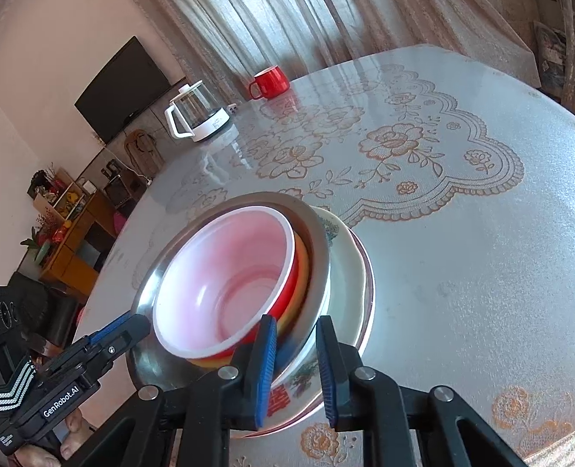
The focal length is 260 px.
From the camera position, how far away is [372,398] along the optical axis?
0.061 metres

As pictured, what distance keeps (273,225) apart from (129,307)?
11.98 inches

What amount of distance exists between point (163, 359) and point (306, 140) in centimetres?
36.9

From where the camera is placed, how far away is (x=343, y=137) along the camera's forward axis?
0.364 metres

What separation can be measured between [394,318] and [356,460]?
0.102 meters

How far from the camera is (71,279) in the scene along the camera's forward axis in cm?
197.0

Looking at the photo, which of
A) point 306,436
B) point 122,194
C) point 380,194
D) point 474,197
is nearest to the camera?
point 306,436

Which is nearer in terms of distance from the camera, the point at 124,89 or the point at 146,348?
the point at 146,348

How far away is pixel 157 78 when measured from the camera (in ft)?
5.544

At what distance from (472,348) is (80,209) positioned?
3318 millimetres

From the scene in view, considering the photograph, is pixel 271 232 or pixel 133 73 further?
pixel 133 73

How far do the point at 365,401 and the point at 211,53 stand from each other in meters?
2.116

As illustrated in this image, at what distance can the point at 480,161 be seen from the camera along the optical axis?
0.217 meters

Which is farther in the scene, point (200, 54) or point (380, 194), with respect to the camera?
point (200, 54)

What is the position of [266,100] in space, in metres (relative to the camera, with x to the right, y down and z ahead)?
(-0.065, -0.411, 0.731)

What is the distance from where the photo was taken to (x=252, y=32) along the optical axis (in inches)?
55.90

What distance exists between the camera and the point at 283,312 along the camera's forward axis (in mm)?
128

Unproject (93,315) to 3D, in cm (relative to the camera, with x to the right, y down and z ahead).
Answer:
(-38.3, 15.1, 38.9)

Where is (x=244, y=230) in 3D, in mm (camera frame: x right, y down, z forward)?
(-33, -2, 197)

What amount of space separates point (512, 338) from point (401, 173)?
7.79 inches

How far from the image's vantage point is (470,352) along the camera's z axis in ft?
0.404

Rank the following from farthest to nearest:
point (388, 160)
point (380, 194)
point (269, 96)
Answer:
point (269, 96) > point (388, 160) > point (380, 194)

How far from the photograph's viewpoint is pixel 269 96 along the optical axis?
2.356 ft
